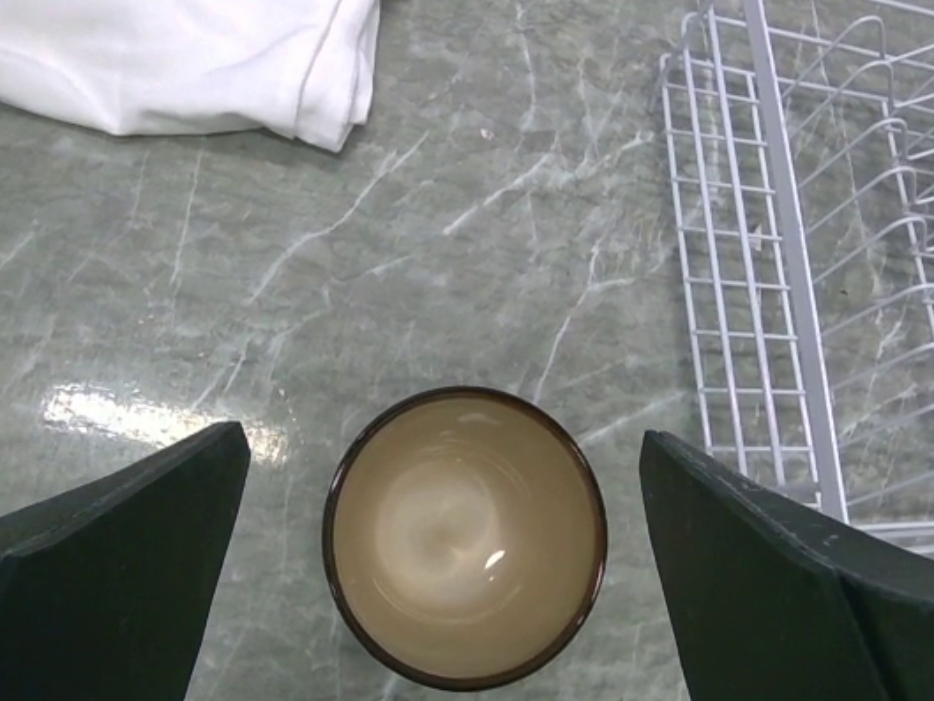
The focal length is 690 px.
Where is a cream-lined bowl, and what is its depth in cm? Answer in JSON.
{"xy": [465, 532], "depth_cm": 31.7}
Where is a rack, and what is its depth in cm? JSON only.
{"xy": [857, 263], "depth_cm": 43.9}
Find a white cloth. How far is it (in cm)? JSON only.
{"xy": [120, 34], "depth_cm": 30.5}
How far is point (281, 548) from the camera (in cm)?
29.5
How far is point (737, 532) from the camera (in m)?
0.096
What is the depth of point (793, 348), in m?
0.400
